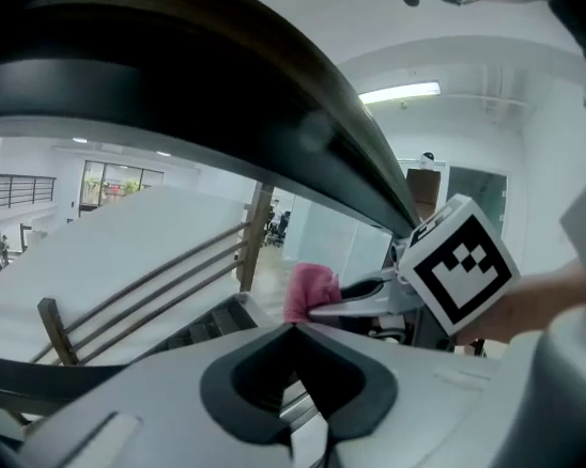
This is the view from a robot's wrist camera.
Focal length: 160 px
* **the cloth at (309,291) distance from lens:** 169 millimeters
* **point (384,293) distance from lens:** 118 millimeters
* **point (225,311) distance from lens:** 1359 millimeters
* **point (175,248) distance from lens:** 1132 millimeters
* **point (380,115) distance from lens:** 2340 millimeters
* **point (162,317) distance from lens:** 1075 millimeters
